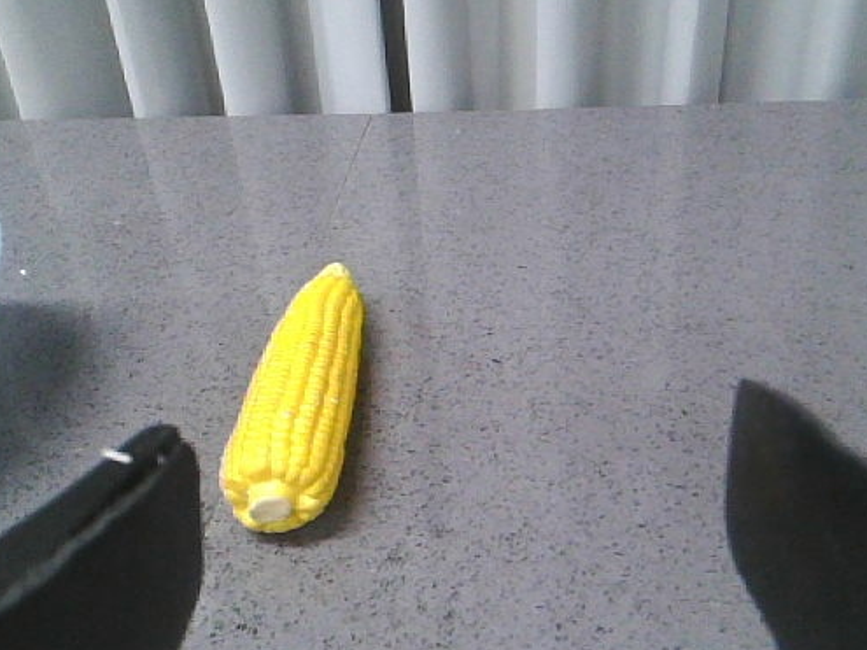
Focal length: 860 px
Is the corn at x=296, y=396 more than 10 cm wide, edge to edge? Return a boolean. false
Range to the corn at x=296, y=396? 37.4 cm
